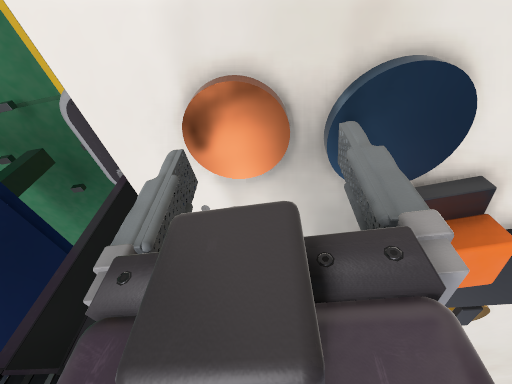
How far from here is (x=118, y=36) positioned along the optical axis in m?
0.144

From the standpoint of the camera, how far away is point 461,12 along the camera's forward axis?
0.134 metres

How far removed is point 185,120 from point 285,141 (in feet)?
0.232

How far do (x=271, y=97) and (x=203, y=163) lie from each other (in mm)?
72

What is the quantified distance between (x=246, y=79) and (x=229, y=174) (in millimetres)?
73

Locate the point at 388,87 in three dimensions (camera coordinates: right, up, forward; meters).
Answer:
(0.081, 0.064, 0.149)

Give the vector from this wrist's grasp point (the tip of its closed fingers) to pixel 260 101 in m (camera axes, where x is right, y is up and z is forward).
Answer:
(-0.001, 0.034, 0.000)

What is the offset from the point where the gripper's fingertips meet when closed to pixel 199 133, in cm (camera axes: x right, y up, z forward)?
(-4.4, 1.8, 1.5)

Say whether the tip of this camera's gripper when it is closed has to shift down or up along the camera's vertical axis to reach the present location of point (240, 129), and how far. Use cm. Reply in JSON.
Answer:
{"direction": "up", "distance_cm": 2.0}

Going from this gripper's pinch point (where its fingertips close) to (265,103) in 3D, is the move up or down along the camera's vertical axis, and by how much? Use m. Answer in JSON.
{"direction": "up", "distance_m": 0.033}

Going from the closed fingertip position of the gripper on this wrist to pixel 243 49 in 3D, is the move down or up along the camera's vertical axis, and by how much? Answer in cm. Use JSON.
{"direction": "up", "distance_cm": 6.2}

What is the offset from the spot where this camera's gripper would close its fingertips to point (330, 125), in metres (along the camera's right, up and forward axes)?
(0.048, 0.022, 0.011)

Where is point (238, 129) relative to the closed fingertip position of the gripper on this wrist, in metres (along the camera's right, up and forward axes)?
(-0.016, 0.020, 0.013)

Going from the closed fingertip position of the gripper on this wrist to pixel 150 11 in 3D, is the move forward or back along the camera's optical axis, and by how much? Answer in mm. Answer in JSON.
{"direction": "back", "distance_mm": 21}

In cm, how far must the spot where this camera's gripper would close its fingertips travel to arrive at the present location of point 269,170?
5.2

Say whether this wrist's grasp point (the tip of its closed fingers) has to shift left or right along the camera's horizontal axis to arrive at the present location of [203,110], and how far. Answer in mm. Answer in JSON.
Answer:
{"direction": "left", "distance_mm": 38}

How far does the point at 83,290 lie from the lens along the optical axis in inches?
22.45

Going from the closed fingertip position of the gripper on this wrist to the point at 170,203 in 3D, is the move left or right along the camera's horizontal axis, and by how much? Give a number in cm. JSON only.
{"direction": "left", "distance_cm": 4.8}

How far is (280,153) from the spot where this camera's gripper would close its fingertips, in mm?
30

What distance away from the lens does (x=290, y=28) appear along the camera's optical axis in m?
0.140
